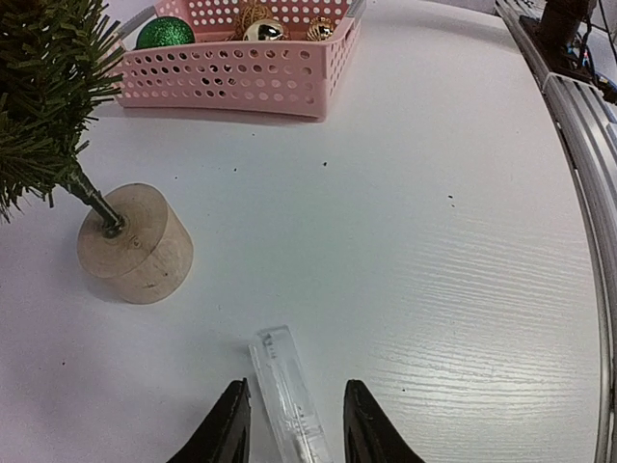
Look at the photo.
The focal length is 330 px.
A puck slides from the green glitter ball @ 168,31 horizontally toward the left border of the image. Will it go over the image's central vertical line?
no
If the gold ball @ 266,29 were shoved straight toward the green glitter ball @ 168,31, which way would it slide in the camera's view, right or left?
left
